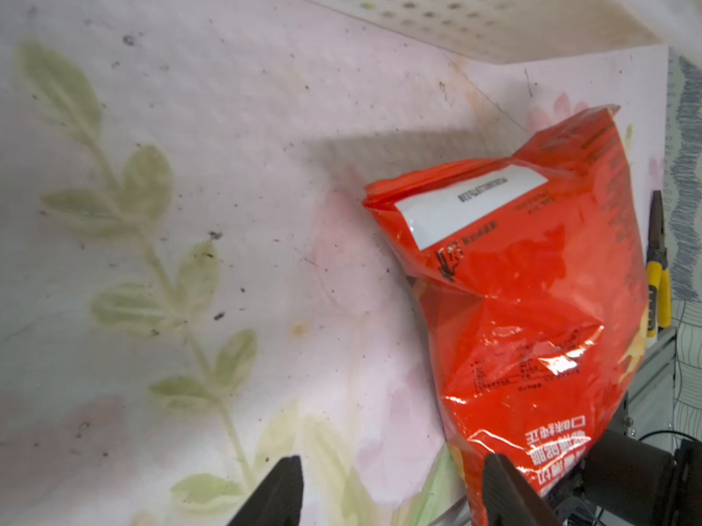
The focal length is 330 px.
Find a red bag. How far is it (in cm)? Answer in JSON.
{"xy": [515, 242], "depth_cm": 13.1}
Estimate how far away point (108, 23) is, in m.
0.103
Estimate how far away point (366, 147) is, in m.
0.161
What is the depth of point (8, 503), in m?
0.098
